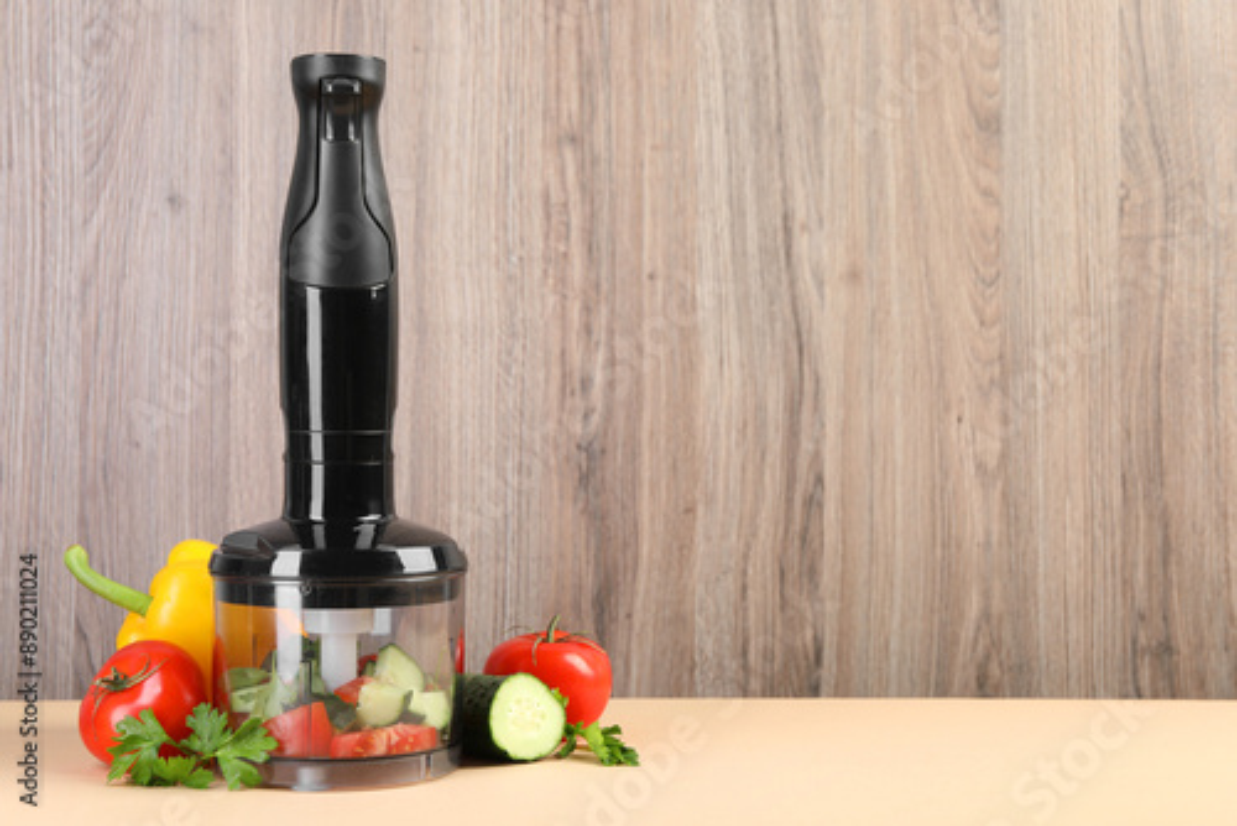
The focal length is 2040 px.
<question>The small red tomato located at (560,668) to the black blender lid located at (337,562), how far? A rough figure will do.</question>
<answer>152mm.</answer>
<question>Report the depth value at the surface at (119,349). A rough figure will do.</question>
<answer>1254mm.</answer>
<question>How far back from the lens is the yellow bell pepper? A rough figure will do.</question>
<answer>1099mm.</answer>
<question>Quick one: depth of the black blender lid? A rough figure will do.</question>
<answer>988mm.</answer>
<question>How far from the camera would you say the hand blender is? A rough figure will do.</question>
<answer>1006mm.</answer>
